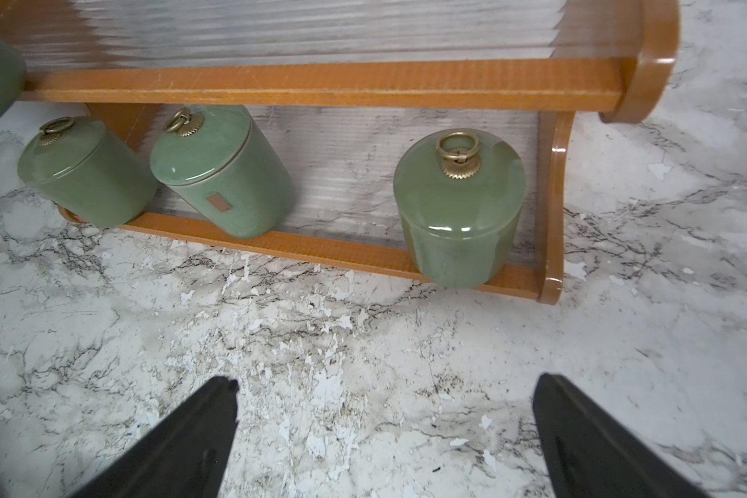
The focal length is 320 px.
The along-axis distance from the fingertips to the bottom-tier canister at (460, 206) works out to 3.7 inches.
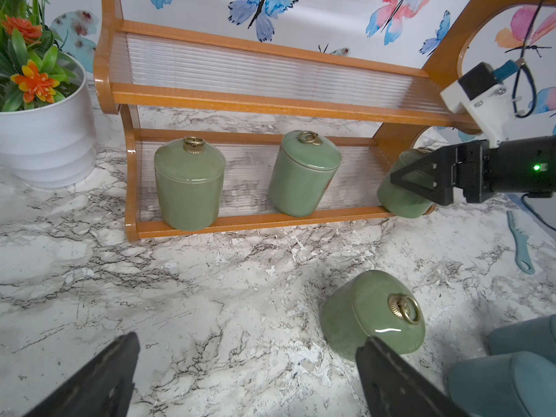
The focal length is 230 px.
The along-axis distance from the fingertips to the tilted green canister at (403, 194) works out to 10.0 inches.
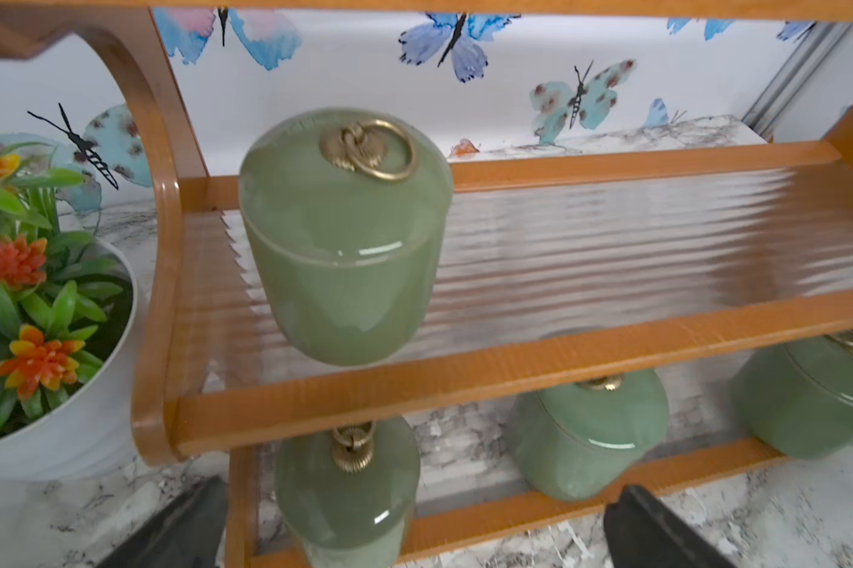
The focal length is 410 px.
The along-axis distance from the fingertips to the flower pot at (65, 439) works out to 3.5 inches.
